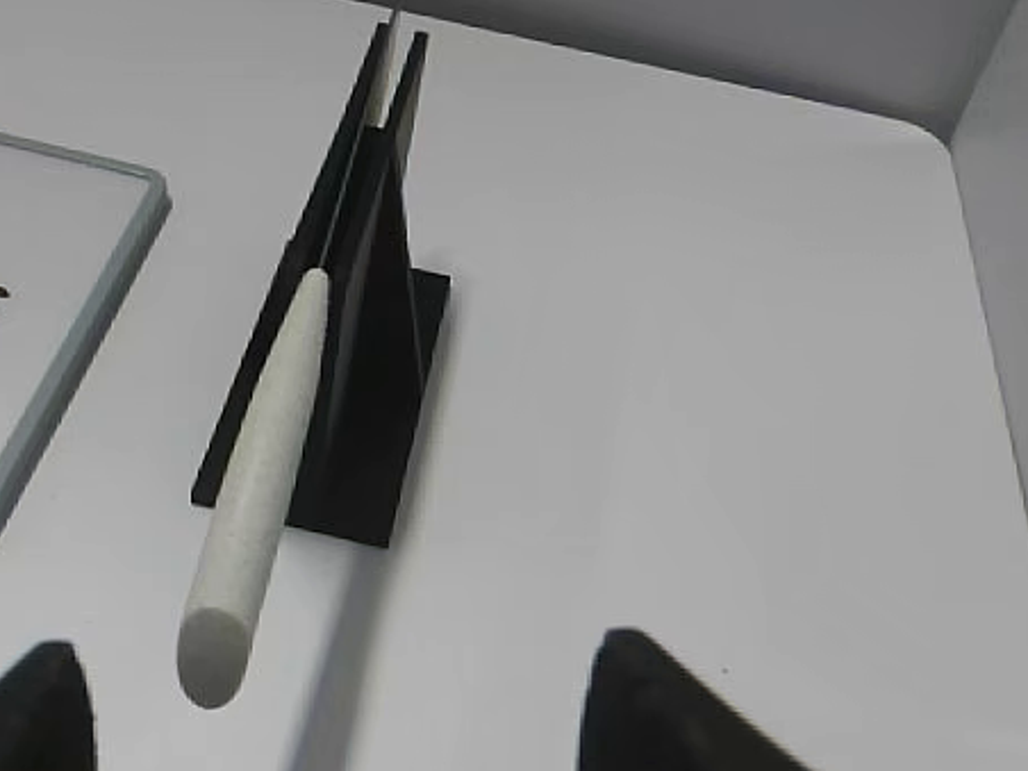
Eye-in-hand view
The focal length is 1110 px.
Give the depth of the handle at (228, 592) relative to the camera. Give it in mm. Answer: 273 millimetres.
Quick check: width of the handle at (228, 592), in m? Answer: Probably around 0.018 metres.
